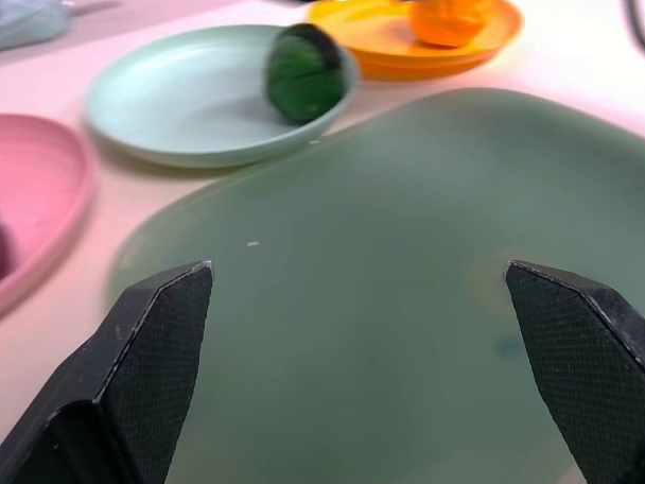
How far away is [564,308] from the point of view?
0.078 meters

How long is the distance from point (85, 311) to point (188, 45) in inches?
10.60

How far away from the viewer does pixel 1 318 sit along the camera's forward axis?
0.628 feet

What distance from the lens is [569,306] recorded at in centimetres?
7.7

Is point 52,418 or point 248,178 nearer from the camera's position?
point 52,418

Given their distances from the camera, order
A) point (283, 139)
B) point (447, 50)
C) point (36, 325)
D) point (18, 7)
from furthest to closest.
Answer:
1. point (18, 7)
2. point (447, 50)
3. point (283, 139)
4. point (36, 325)

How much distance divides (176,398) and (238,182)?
0.614 feet

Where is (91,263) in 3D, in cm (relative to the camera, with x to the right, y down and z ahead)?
(-11.8, 1.1, 21.2)

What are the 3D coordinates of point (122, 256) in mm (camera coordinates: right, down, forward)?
(-102, 7, 213)

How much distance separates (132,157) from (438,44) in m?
0.273

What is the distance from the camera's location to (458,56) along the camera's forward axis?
0.333m

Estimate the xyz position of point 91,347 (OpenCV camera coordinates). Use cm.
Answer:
(-3.5, 1.6, 6.3)

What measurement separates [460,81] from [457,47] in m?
0.054

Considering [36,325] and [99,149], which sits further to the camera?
[99,149]

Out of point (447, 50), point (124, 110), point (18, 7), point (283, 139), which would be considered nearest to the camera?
point (283, 139)

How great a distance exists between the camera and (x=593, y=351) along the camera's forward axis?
6.9cm

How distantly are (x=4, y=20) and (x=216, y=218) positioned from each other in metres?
0.422

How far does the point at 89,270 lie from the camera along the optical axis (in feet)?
0.686

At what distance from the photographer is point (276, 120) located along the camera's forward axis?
0.298 m

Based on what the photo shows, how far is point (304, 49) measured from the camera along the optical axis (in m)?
0.274

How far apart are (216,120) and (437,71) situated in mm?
181

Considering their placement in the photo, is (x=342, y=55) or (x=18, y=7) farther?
(x=18, y=7)

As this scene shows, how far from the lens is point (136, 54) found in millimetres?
338
